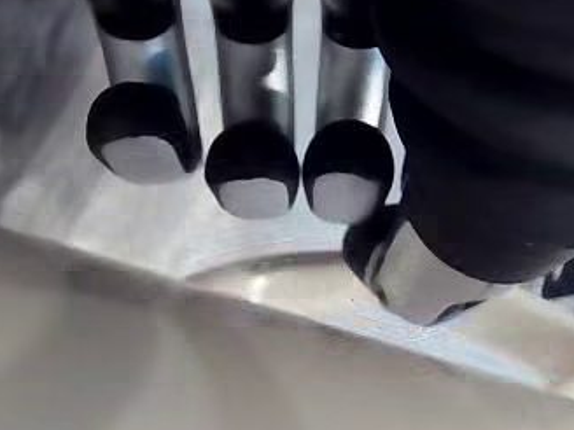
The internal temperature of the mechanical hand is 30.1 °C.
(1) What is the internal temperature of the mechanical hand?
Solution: The internal temperature of the mechanical hand is 30.1 °C.
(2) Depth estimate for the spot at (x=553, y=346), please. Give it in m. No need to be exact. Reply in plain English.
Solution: Close to 0.13 m.
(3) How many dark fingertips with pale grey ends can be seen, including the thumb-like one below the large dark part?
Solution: Four fingertips
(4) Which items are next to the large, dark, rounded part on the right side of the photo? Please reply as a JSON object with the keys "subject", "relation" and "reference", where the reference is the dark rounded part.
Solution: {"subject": "robotic fingers", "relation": "next to", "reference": "large dark rounded part"}
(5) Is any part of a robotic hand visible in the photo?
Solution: Yes, part of a robotic hand is visible.
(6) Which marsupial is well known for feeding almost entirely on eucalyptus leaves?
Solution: The koala
